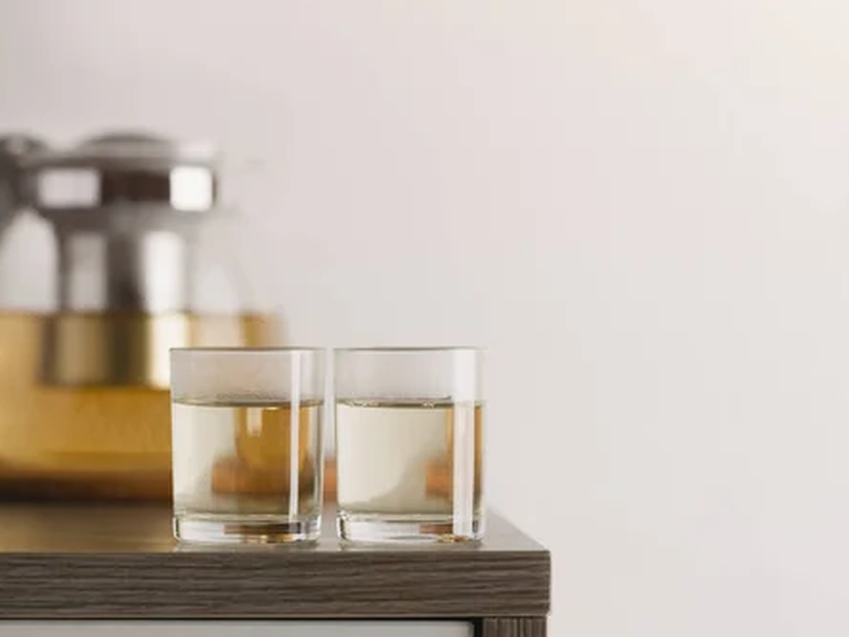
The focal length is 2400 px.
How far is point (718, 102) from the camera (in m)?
1.23
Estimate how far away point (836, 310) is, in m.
1.23
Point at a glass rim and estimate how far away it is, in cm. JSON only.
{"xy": [245, 351], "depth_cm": 92.7}
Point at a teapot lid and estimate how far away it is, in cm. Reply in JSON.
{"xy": [127, 173], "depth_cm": 110.2}
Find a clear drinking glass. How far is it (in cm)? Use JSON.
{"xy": [247, 444], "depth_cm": 92.2}
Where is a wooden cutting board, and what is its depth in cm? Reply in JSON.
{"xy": [27, 481], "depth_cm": 106.3}
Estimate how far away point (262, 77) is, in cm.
123.9
